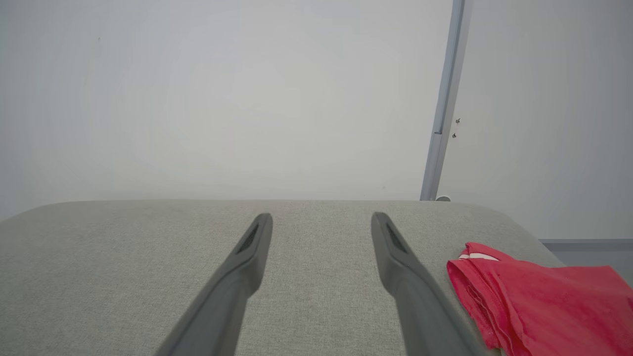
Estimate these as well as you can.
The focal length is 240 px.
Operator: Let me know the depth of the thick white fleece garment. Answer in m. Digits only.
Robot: not in view
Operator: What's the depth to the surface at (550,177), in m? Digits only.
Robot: 0.683
